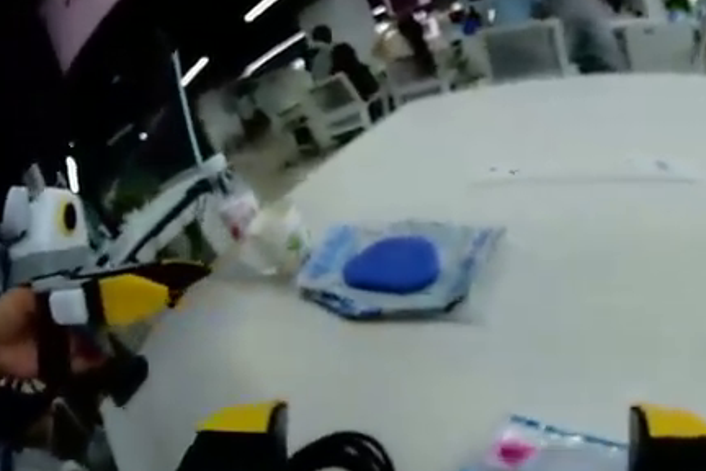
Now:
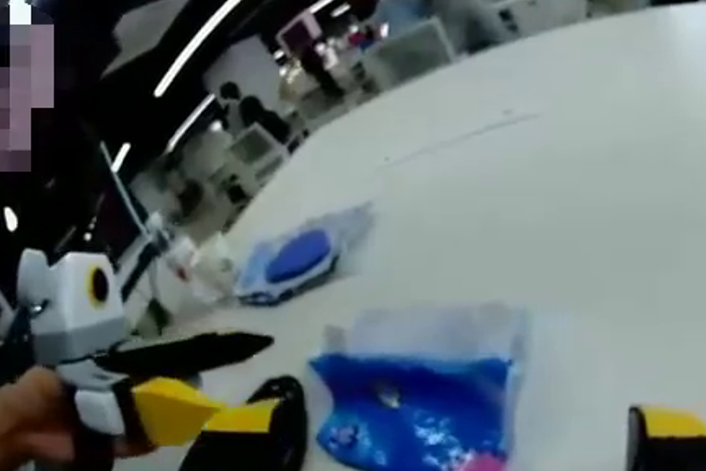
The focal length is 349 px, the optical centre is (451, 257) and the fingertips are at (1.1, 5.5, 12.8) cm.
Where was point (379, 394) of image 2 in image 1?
out of view
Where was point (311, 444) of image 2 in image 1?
out of view
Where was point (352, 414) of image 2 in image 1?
out of view
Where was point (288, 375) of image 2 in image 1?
[374, 436]
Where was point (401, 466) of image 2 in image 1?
out of view
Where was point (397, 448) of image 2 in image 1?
out of view
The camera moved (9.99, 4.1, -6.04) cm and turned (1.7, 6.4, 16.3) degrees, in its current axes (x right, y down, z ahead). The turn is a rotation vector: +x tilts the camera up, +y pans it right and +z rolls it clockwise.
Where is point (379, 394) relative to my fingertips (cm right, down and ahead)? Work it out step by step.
Same point in image 1: out of view, so can't triangulate
Estimated depth ≈ 19.6 cm
Right of the camera ≈ -4.3 cm
Down from the camera ≈ 8.3 cm
Offset = (right, down, depth) − fingertips = (-4.3, 8.3, 19.6) − (1.1, 5.5, 12.8) = (-5.4, 2.8, 6.8) cm
Is that point where the fingertips would close? no
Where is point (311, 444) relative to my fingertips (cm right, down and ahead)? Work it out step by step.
Same point in image 1: out of view, so can't triangulate
Estimated depth ≈ 20.8 cm
Right of the camera ≈ -10.0 cm
Down from the camera ≈ 13.3 cm
Offset = (right, down, depth) − fingertips = (-10.0, 13.3, 20.8) − (1.1, 5.5, 12.8) = (-11.1, 7.8, 8.0) cm
Is that point where the fingertips would close? no
